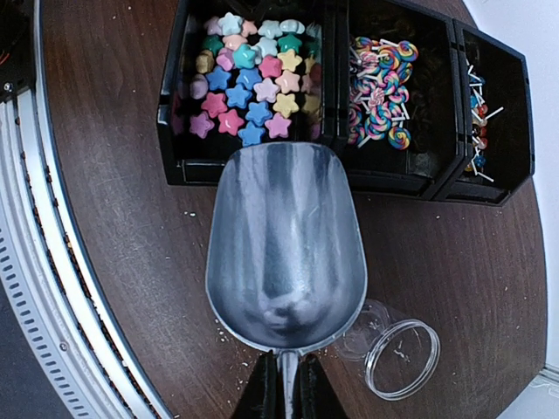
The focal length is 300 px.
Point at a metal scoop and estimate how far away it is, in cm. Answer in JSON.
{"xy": [286, 244], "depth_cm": 10.1}
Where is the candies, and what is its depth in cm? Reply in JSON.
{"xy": [238, 93], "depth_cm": 24.3}
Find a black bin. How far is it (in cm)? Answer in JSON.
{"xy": [188, 166], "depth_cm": 22.0}
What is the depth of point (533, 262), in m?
0.429
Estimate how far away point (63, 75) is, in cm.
25.5
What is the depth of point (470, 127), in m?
0.220
